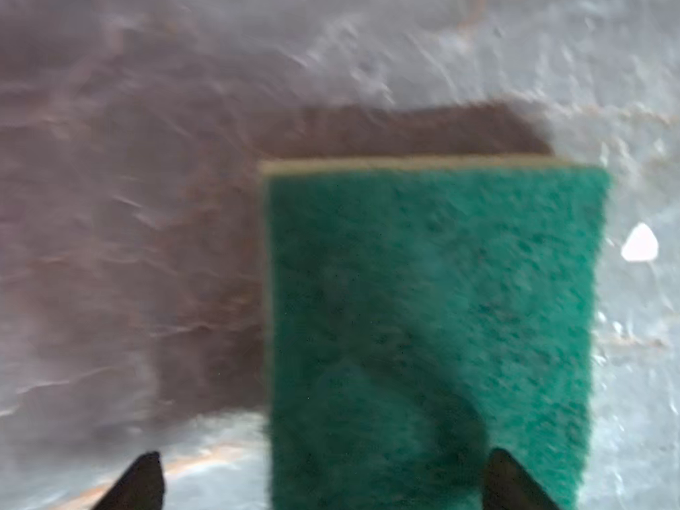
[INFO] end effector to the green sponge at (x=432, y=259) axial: 0.5 inches
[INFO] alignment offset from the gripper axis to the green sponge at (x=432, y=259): right: 0.9 inches / up: 1.6 inches
